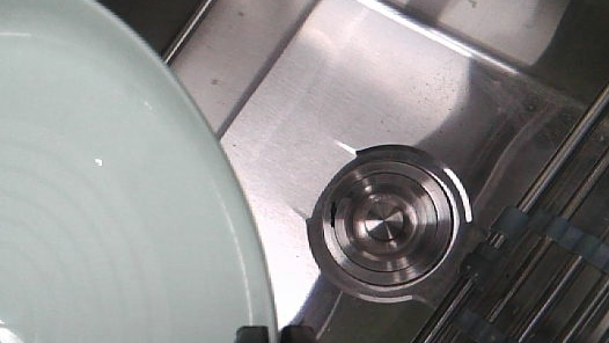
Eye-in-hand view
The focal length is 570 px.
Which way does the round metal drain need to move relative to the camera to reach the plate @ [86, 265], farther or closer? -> closer
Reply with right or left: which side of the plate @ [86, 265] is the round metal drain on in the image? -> right
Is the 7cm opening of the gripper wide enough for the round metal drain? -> No.
